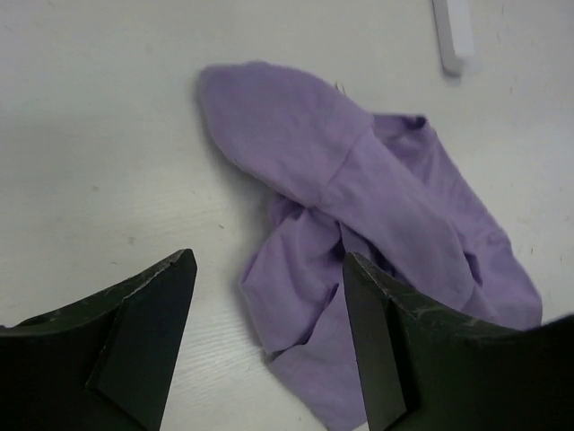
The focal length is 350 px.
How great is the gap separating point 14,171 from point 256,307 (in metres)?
0.18

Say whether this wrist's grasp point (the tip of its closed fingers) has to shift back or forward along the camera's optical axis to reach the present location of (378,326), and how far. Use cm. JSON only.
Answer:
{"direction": "back", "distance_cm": 5.5}

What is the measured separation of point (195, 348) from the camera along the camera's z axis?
0.25 metres

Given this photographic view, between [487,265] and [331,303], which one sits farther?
[487,265]

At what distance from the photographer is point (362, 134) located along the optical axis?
0.25 m

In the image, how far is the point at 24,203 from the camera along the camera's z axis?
22.2 cm

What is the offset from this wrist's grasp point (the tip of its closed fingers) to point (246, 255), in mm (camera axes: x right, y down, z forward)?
(-21, 11, 121)

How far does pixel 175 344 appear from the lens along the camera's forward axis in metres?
0.12

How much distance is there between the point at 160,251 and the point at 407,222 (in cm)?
17.9

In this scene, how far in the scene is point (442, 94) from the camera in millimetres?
360

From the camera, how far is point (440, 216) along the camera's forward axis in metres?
0.26

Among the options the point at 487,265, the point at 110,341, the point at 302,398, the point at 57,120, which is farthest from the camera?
the point at 487,265

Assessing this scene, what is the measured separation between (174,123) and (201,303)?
0.438 feet

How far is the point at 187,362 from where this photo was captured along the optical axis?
248 mm

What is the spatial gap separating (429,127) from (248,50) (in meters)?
0.17

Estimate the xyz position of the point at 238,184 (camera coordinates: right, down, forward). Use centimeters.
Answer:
(-3.3, -2.7, 27.4)

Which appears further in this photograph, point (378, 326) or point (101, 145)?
point (101, 145)

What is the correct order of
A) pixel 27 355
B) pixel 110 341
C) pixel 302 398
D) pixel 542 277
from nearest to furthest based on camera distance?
pixel 27 355 → pixel 110 341 → pixel 302 398 → pixel 542 277

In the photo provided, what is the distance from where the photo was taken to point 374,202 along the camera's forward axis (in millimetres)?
250

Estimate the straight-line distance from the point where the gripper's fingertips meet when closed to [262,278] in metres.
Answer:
0.09

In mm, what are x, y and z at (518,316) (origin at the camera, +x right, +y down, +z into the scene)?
(227, 93, 332)

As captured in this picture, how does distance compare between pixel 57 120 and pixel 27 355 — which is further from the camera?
pixel 57 120

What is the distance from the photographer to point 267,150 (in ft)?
0.80

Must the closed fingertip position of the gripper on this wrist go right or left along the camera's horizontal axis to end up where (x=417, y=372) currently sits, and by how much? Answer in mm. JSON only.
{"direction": "right", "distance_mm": 32}

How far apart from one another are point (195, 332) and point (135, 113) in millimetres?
163

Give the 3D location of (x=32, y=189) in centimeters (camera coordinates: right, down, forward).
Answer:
(-16.0, -1.9, 22.5)

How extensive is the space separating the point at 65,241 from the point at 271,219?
5.50 inches
